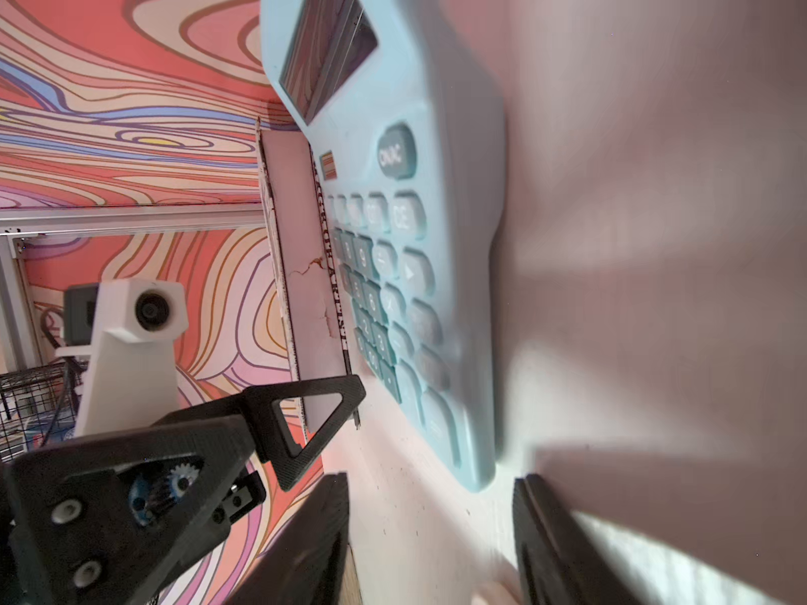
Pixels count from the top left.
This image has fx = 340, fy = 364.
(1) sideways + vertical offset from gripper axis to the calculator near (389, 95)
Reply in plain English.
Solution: Aligning the claw with the calculator near (389, 95) in the tool frame takes 1.2 cm to the left and 9.3 cm up.
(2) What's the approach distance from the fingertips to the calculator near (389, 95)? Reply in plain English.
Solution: To be level with the calculator near (389, 95), the gripper must still advance 2.9 cm.
